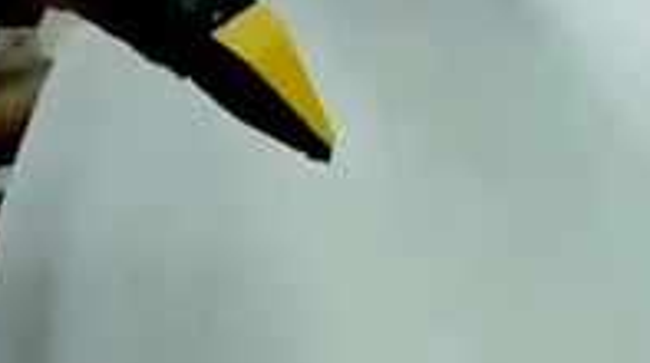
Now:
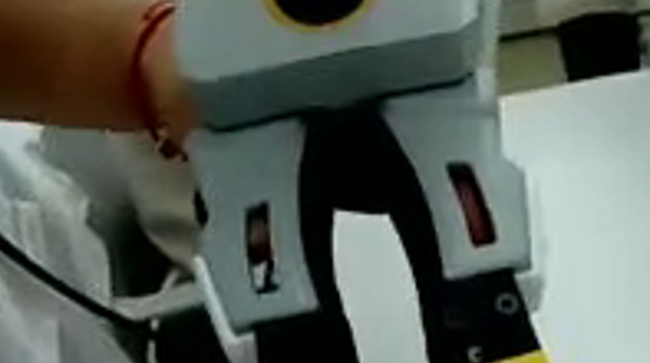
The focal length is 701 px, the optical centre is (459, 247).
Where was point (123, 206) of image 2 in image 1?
out of view
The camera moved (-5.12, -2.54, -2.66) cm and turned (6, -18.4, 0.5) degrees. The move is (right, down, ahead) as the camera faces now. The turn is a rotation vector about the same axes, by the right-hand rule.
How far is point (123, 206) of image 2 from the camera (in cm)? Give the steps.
Match in image 1: out of view, so can't triangulate
Estimated depth ≈ 94.7 cm
